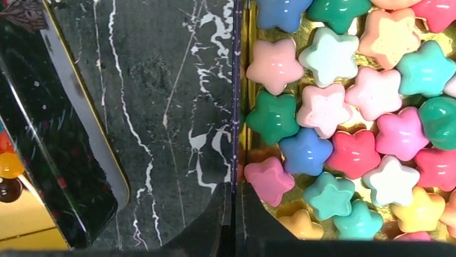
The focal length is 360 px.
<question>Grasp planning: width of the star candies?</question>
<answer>Roughly 2.3cm</answer>
